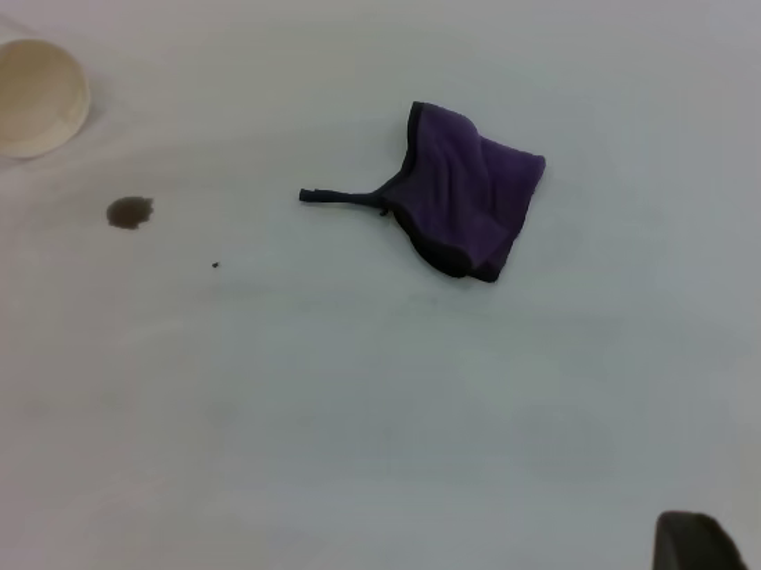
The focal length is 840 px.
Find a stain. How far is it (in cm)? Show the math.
Position in the image: (128, 211)
Opposite edges: (107, 213), (151, 213)
Apparent span = 151 − 107 = 44 px
True span ≈ 3.2 cm
Depth = focal length × true span ÷ apparent span = 840 × 3.2 ÷ 44 = 61.1 cm
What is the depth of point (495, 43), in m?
0.709
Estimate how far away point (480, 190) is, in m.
0.614
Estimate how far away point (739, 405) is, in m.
0.530
